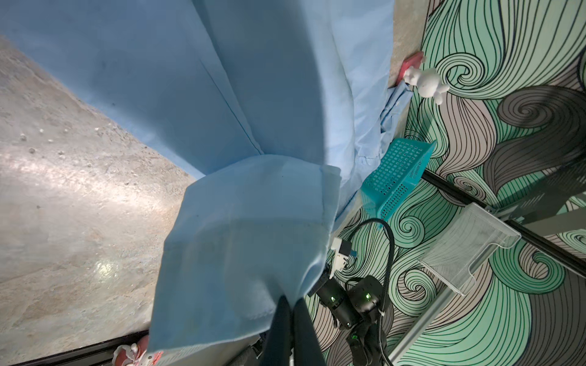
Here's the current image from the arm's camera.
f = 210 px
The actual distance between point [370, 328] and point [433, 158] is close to 0.650 meters.
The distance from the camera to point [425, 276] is 0.792 meters.
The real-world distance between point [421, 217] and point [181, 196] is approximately 0.925 meters.
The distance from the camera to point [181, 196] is 0.234 meters.
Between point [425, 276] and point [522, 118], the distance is 0.573 meters.
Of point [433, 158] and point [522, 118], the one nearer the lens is point [522, 118].
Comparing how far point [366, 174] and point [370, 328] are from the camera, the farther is point [366, 174].
